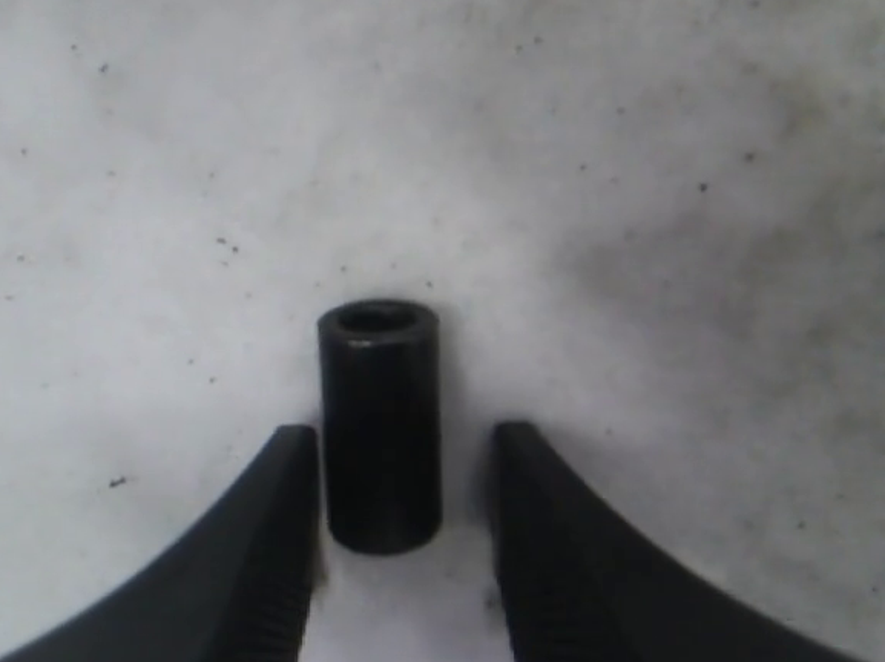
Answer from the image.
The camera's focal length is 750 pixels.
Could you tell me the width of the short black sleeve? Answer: 17 millimeters
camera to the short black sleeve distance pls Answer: 105 millimeters
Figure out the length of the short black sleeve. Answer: 38 millimeters
